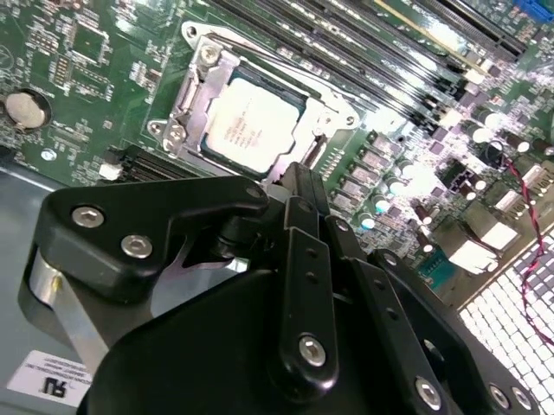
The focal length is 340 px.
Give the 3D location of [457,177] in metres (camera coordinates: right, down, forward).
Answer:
(0.105, -0.016, 0.198)

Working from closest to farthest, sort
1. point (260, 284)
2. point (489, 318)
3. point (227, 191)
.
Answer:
point (260, 284) → point (227, 191) → point (489, 318)

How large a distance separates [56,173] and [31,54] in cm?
6.9

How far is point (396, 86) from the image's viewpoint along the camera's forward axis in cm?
18.0

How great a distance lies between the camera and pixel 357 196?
216 mm

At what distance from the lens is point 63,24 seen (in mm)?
171

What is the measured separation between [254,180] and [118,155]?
0.253 feet

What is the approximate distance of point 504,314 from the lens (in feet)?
0.61

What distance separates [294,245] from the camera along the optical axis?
9.3 cm

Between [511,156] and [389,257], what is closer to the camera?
[389,257]

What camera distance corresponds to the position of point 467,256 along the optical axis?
0.660 feet

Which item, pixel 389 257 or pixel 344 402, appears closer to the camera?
pixel 344 402

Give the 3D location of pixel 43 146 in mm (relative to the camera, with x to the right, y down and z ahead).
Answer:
(-140, -35, 204)

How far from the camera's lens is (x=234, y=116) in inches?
7.25

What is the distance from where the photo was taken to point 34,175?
21.1 centimetres

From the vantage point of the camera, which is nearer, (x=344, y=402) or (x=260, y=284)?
(x=344, y=402)

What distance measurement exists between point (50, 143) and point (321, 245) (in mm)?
185

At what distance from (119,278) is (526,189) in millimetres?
196

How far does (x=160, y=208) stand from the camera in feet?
0.28

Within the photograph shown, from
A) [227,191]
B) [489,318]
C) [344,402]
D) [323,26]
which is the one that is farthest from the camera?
[489,318]

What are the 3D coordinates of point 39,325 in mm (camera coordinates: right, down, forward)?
(-57, 29, 82)

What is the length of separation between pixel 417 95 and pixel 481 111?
3.9 cm

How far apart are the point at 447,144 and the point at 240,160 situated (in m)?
0.12
